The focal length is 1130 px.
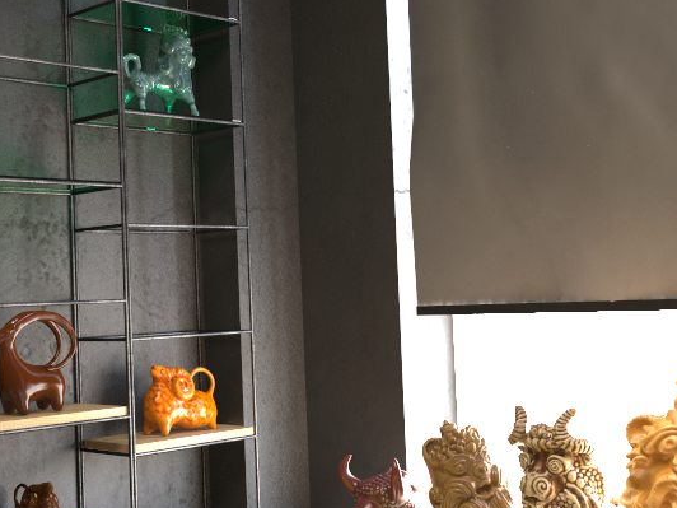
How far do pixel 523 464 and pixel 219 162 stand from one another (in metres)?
1.67

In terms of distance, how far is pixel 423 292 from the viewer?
11.7 feet

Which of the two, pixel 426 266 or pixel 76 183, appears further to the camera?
pixel 426 266

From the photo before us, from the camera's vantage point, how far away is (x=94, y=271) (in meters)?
3.52

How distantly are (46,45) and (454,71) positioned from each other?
4.14ft

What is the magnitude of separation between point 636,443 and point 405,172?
5.09 ft

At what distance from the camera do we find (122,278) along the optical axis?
3.59 meters

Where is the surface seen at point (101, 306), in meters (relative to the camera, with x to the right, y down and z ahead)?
(-0.75, 0.16, 3.52)

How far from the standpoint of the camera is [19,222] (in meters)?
3.32

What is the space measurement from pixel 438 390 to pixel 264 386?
0.58m

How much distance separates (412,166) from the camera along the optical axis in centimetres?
359

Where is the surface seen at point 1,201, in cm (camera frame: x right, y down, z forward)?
(-99, -15, 328)

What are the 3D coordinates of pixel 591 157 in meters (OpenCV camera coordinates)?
(0.70, -0.27, 3.14)

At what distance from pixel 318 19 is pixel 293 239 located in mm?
766

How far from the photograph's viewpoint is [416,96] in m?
3.60

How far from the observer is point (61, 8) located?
3473 mm

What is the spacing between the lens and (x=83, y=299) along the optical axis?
348cm

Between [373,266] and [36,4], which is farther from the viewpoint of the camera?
[373,266]

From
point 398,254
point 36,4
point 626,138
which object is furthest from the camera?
point 398,254

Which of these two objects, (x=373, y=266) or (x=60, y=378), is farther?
(x=373, y=266)

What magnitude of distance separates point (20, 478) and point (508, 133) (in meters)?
1.76

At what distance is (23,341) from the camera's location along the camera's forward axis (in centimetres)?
331

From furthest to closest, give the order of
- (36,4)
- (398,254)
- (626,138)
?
(398,254), (36,4), (626,138)
